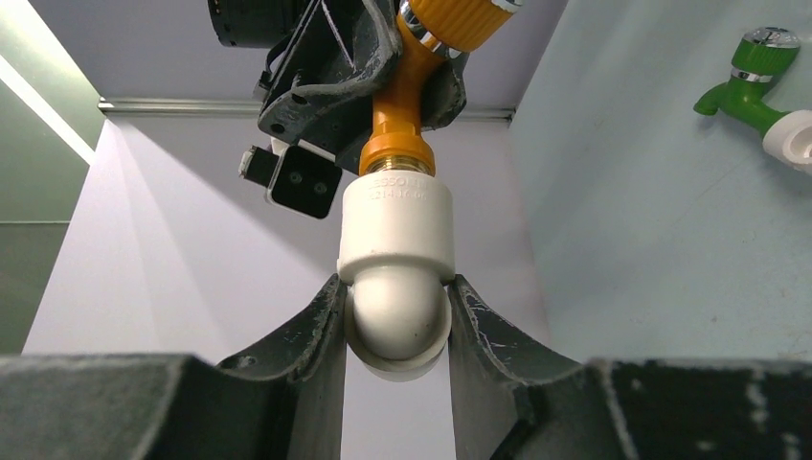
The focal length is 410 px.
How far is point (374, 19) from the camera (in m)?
0.151
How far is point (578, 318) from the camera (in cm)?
68.1
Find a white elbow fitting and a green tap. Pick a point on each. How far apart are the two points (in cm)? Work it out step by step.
White elbow fitting: at (395, 253), depth: about 11.6 cm
Green tap: at (768, 48), depth: about 32.4 cm
Difference in the image plane: about 32.6 cm
Depth difference = 32.4 - 11.6 = 20.8 cm
Straight-line distance = sqrt(difference in the image plane^2 + depth difference^2) = sqrt(32.6^2 + 20.8^2) = 38.7 cm
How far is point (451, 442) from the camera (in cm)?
70.9
